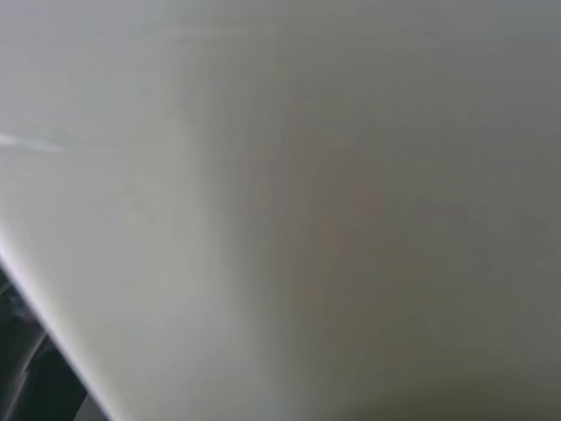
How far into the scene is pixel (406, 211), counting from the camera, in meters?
Around 0.051 m

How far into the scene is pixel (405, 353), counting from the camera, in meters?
Around 0.059 m

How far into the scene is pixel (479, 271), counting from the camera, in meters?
Around 0.054 m

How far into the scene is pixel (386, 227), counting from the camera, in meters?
Around 0.052 m

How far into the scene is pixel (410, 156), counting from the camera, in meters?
Around 0.049 m

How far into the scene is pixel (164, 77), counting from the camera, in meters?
Around 0.048 m

